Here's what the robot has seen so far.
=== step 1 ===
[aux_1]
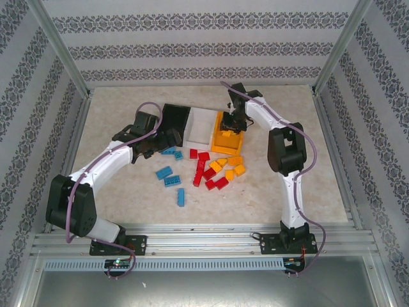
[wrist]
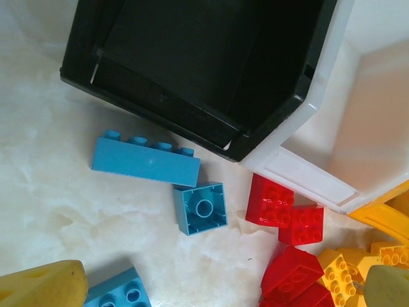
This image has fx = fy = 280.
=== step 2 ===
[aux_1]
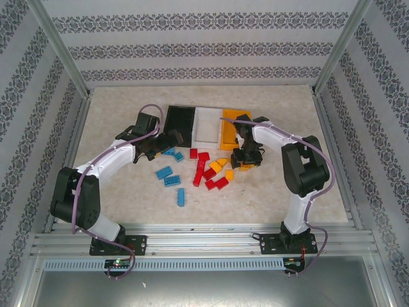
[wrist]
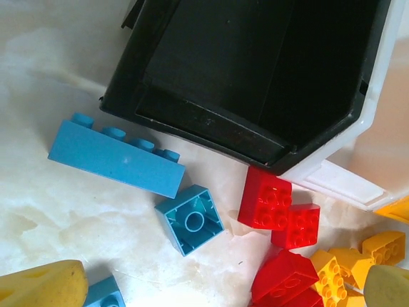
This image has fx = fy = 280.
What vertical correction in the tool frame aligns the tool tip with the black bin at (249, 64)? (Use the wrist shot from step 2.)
I'd say 54 mm up.
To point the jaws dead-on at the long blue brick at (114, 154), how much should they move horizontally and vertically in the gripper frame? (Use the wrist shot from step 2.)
Correction is 54 mm to the left and 21 mm up.
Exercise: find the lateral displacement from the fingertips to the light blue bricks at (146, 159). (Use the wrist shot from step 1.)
Just about 48 mm to the left.
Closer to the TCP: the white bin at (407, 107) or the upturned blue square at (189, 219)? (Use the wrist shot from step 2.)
It would be the upturned blue square.
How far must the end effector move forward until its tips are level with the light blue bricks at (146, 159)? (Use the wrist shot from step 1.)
Something like 85 mm.
